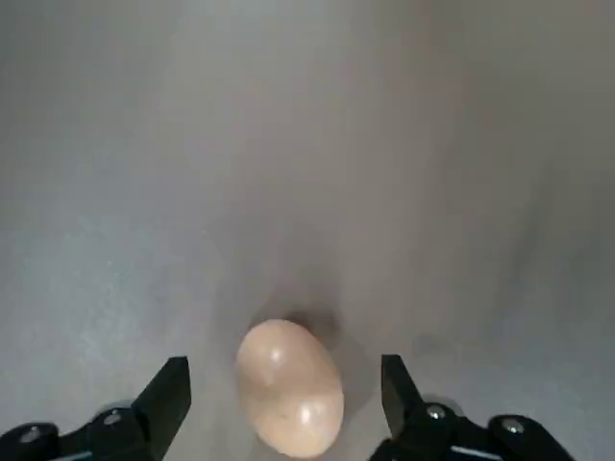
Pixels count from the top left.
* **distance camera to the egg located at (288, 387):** 0.14 m
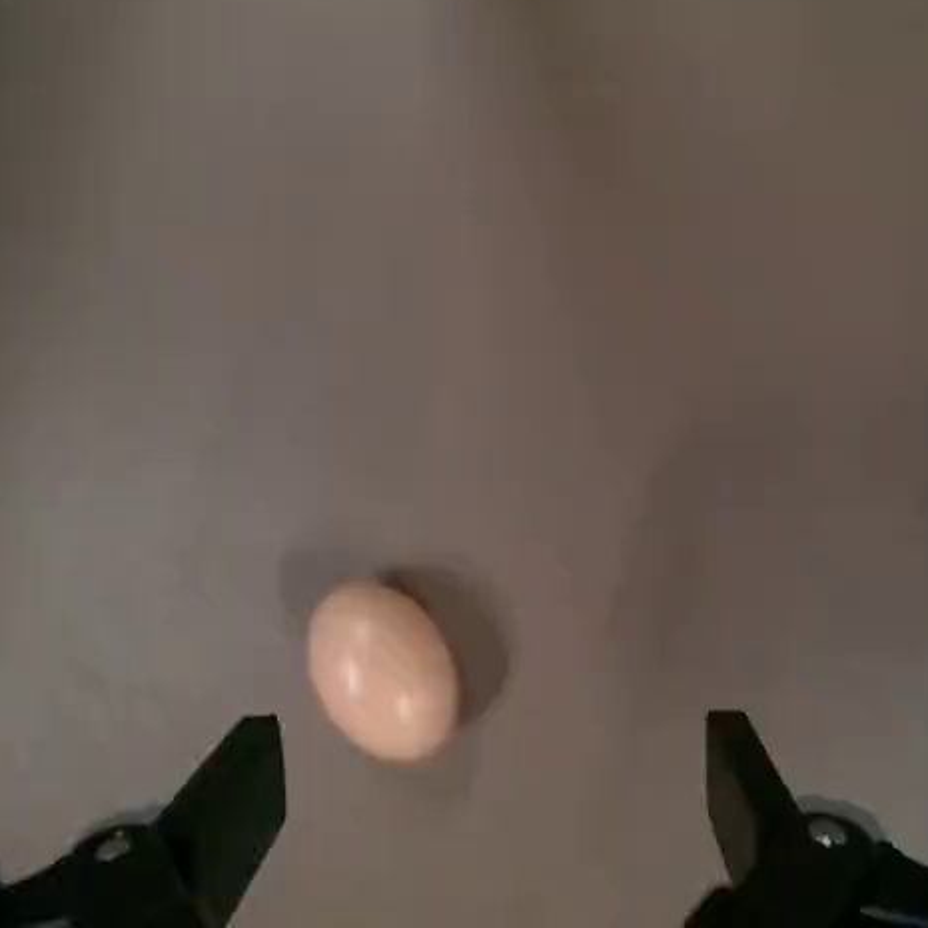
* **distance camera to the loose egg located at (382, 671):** 0.24 m
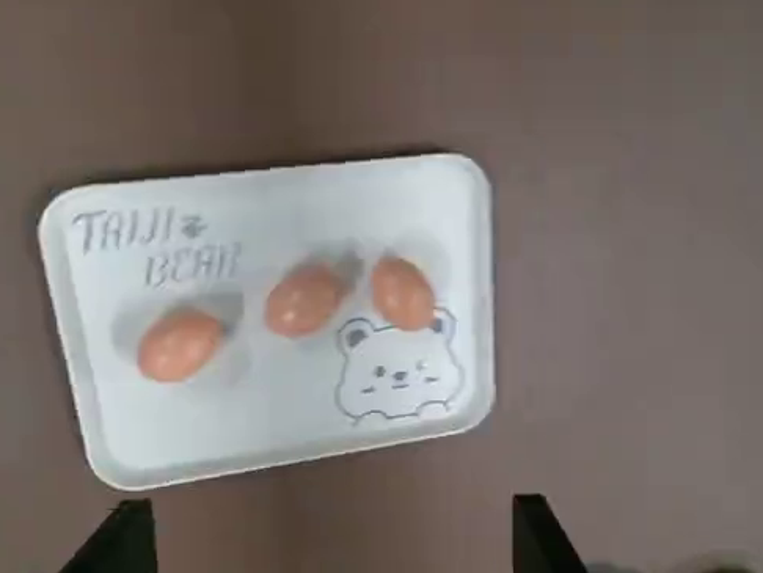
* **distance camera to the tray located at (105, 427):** 0.44 m
